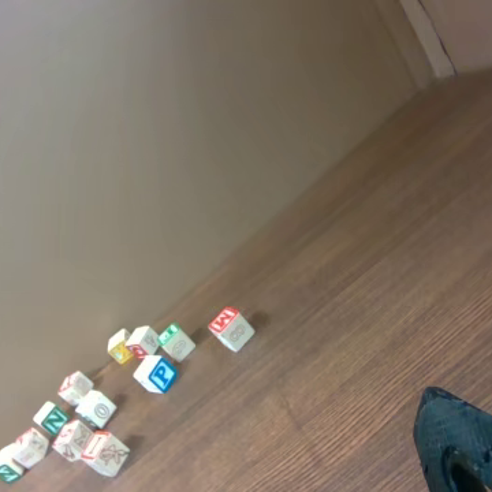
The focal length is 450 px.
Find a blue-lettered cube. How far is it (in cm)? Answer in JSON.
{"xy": [156, 371], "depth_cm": 48.9}
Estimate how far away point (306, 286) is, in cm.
46.8
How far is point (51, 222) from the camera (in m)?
0.579
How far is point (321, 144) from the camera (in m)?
0.656
